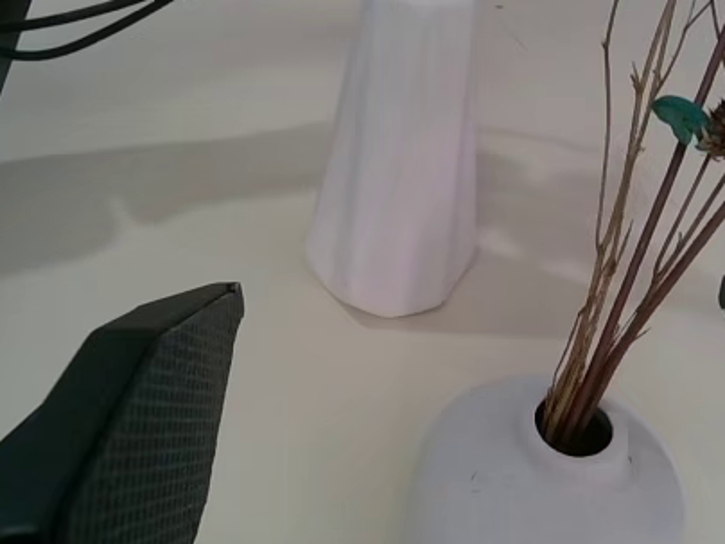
Q1. What's the camera depth reading for point <408, 272>? I need it in cm. Number only.
A1. 30.6

Q2. Check: point <646, 455> nearer than 40 cm to camera? True or false?
A2. true

Q3. Camera-to-point <401, 31> range? I need it in cm. Number only.
A3. 25.7

